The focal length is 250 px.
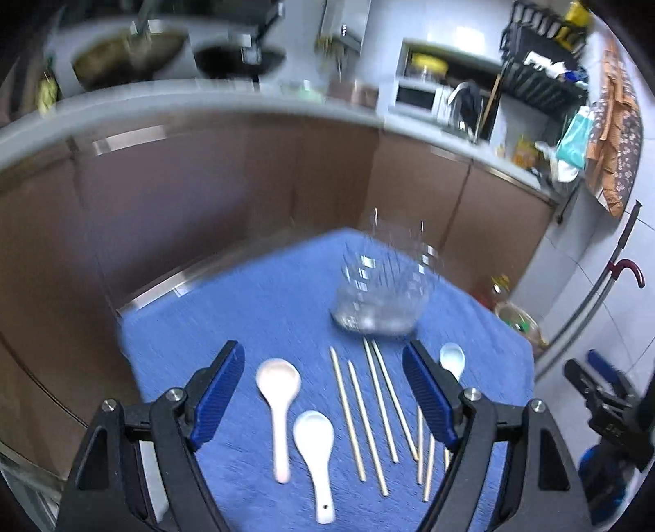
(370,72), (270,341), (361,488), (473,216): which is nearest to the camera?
(361,488)

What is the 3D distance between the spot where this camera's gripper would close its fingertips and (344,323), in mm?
266

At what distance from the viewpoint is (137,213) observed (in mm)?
335

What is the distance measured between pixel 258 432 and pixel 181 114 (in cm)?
48.6

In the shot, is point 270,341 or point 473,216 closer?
point 270,341

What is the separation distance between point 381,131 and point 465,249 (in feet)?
2.254

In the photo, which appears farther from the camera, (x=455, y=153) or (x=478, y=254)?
(x=478, y=254)

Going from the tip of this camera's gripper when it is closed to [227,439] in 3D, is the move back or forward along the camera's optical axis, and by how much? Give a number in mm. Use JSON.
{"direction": "forward", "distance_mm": 92}

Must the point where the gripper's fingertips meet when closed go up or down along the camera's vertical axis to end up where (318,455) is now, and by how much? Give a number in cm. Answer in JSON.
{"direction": "down", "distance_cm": 16.0}

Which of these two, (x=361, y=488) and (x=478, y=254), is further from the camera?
(x=478, y=254)

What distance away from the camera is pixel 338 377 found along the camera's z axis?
32.1cm

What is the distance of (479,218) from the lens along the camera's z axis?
96.3cm

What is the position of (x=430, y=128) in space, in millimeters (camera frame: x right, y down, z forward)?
(676, -934, 1295)

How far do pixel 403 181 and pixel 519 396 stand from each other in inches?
40.58

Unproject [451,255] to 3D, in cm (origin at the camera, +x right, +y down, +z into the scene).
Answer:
(62.5, -9.8, 111.6)

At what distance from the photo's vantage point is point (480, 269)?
41.54 inches

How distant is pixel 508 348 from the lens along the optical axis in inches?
15.94

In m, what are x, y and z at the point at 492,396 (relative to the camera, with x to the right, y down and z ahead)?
(0.280, 0.201, 0.313)

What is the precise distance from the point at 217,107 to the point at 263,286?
354 mm

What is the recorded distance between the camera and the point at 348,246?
613 millimetres

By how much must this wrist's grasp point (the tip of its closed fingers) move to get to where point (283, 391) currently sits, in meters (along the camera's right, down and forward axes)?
(-0.049, 0.106, 0.148)

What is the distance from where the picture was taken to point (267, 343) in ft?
1.139

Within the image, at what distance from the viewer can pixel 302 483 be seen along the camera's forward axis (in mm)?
199

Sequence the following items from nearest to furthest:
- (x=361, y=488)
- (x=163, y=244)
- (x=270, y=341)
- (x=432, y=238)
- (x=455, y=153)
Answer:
(x=361, y=488) → (x=270, y=341) → (x=163, y=244) → (x=455, y=153) → (x=432, y=238)

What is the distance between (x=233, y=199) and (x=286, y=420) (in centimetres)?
46.4

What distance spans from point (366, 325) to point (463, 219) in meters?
0.914

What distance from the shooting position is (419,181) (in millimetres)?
1050
